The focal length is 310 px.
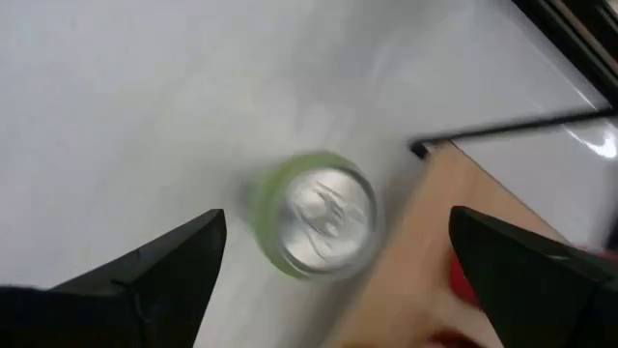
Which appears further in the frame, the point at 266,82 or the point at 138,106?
the point at 266,82

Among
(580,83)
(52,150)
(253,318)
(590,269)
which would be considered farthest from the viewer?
(580,83)

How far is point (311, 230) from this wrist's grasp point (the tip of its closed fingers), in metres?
0.042

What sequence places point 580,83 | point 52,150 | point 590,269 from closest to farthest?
point 590,269 < point 52,150 < point 580,83

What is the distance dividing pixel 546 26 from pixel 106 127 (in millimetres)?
453

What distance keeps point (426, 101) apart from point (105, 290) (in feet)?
1.011

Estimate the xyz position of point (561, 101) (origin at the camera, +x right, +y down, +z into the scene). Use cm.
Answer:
(29.7, -8.6, 36.3)

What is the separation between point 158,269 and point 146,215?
0.189 meters

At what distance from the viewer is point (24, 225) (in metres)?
0.212

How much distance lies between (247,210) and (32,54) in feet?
0.602

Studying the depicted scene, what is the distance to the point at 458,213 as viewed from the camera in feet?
0.333

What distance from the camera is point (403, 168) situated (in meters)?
0.301

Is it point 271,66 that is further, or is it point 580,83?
point 580,83

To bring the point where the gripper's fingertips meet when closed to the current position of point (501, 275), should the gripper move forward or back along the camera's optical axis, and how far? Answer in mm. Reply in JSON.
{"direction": "back", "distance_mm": 28}

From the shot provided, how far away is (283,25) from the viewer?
264 mm

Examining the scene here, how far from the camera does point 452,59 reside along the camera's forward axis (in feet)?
1.036

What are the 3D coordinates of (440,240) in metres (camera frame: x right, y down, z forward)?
(0.109, 0.054, 0.258)

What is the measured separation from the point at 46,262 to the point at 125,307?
8.62 inches

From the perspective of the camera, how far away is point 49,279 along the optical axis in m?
0.216

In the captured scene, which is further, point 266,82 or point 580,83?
point 580,83

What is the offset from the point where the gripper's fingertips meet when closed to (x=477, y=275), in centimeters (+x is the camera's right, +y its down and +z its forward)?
(3.9, 1.1, -1.8)

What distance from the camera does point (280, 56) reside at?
0.264 metres

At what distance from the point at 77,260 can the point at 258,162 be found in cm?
14.8

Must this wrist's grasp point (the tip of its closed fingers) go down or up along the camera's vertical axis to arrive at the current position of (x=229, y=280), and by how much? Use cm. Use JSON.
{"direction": "down", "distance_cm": 6.8}

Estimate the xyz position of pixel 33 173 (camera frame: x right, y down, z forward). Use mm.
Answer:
(-190, -1, 213)

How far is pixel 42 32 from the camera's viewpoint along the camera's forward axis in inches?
8.39

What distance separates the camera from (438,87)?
0.312 meters
